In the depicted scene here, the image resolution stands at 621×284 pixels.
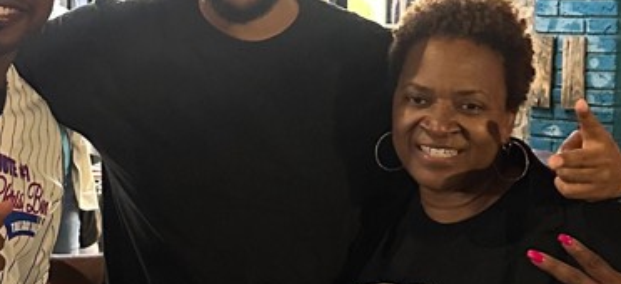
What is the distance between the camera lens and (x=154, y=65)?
2590 mm

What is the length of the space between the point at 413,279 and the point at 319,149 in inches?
13.9

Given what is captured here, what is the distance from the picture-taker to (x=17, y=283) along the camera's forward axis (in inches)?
96.6

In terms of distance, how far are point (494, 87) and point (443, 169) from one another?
0.62ft

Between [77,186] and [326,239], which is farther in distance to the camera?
[77,186]

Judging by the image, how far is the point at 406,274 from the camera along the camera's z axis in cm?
238

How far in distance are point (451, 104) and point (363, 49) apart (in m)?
0.35

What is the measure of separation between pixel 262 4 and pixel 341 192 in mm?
429

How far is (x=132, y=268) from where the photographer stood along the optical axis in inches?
104

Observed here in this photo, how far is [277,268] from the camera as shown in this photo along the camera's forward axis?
251cm

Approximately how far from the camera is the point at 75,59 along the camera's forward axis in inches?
103

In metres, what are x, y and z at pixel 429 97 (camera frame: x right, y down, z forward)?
(0.23, -0.09, 2.37)

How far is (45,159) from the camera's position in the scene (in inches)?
97.5

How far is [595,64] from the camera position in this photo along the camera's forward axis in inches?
246

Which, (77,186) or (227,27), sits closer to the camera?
(227,27)

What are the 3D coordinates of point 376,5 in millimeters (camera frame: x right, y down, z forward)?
(369, -765, 6884)

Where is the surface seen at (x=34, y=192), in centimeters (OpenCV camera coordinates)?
(-55, 10, 241)

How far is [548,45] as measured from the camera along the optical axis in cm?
638

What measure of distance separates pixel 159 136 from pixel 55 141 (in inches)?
8.8

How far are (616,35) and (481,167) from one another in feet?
13.3
